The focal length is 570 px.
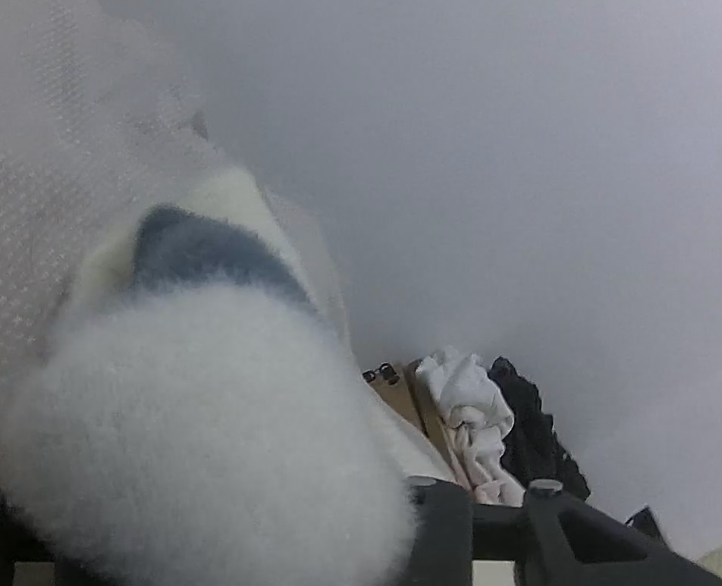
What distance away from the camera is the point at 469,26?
0.796 meters

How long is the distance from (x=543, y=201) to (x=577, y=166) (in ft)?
0.278

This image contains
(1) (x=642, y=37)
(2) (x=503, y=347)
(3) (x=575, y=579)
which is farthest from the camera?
(2) (x=503, y=347)

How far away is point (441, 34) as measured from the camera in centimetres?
80.1

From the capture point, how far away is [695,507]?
111.5 centimetres

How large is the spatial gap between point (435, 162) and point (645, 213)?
0.395 meters

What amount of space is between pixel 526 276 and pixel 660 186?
30.3cm

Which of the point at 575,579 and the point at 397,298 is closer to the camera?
the point at 575,579

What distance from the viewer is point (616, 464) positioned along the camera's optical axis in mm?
1147

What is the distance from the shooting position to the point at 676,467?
1.170 metres

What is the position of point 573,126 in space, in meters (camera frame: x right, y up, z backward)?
(0.352, 0.271, -0.857)

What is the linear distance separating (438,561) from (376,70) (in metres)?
0.832

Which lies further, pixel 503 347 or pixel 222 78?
pixel 503 347

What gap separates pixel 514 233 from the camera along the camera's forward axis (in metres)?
0.923

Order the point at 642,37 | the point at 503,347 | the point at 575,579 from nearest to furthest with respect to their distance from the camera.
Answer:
the point at 575,579 < the point at 642,37 < the point at 503,347

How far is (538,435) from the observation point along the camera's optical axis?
2.914 feet

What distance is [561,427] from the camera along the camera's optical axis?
3.575ft

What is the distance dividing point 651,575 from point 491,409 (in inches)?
28.29

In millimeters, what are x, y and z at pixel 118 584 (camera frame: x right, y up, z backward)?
(-32, -39, -65)

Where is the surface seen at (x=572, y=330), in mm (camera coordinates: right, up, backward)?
(393, -64, -1003)

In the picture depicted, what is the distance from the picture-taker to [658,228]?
3.051 ft

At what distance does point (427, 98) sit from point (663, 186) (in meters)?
0.452

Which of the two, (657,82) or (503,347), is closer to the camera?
(657,82)
